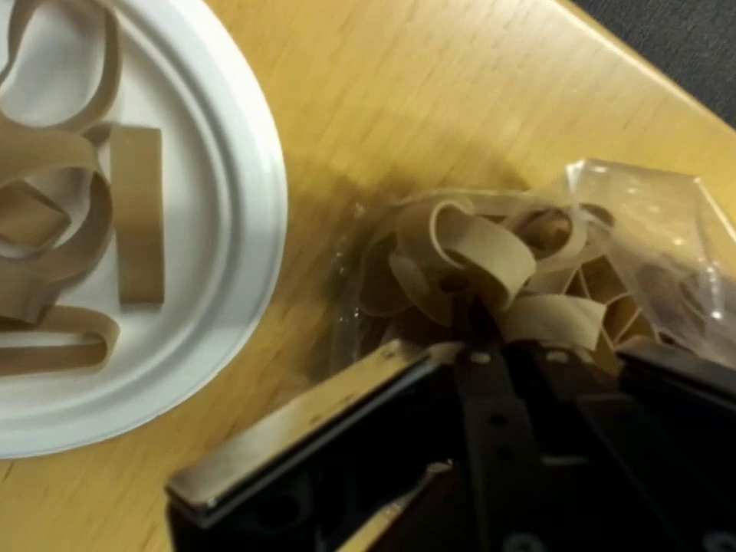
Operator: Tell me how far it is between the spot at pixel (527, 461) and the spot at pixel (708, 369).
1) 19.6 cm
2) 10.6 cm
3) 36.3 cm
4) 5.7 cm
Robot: 4
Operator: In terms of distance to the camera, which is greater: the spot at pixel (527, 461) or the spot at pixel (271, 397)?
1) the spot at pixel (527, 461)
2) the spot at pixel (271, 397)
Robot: 2
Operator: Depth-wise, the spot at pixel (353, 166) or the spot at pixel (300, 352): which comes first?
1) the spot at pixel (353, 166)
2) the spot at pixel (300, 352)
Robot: 1
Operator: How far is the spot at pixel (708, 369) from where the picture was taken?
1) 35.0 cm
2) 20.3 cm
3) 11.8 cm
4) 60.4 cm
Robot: 3
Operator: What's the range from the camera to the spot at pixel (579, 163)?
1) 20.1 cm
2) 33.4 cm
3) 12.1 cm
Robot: 1
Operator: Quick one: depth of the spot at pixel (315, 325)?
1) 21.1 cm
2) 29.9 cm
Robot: 1
